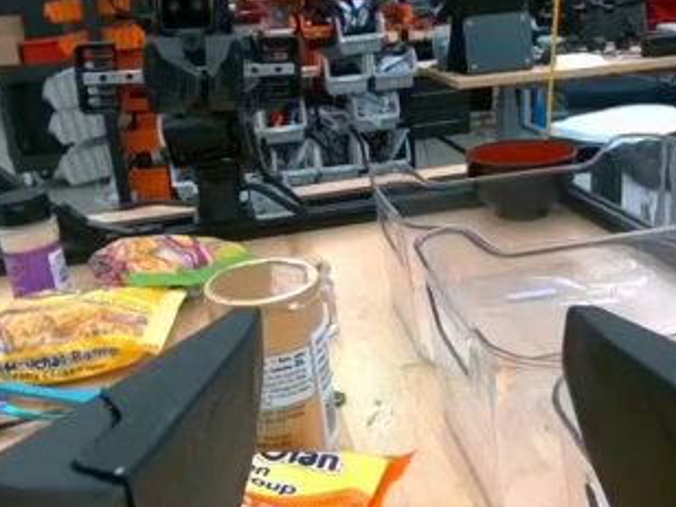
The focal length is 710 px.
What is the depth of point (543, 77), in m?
2.325
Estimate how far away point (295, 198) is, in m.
0.789
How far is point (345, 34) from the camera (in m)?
2.244
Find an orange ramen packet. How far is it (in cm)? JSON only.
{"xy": [312, 497], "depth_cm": 30.4}
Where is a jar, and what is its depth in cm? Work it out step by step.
Location: (29, 242)
Opposite edges: (18, 189), (41, 290)
Size in pixels = √((41 − 18)² + (290 − 189)²) = 104 px
Physical size ≈ 7.8 cm
Depth = focal length × physical size ÷ size in pixels = 710 × 7.8 ÷ 104 = 53.2 cm
